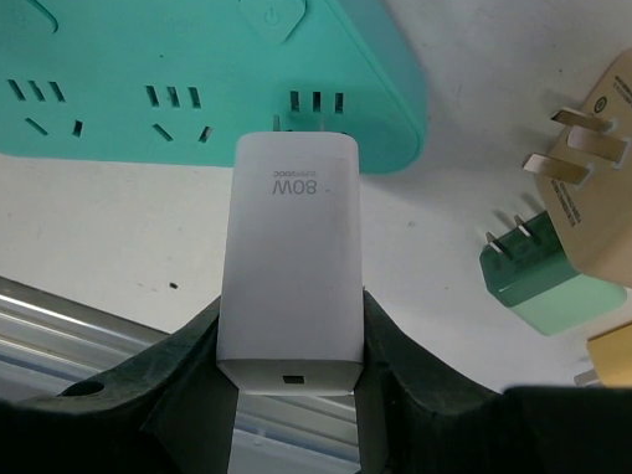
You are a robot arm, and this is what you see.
Using a heat-style depth colormap where near is light and far is dark, would the white plug @ (289, 340) or the green plug @ (530, 274) be the lighter patch? Answer the white plug @ (289, 340) or the green plug @ (530, 274).
Answer:
The white plug
Measuring distance in pixels from the image's bottom edge, which of the teal power strip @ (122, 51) or the white plug @ (289, 340) is farther?
Answer:
The teal power strip
Which one, the green plug @ (530, 274) or the teal power strip, is not the rightmost of the two?
Answer:
The teal power strip
For a narrow frame that holds only half the photo, right or left, which half should go in so the teal power strip is included?
Answer:
Left
If a horizontal line sweeps up the photo from its bottom edge, which would it touch first, the green plug @ (530, 274) or the teal power strip?
Answer:
The green plug
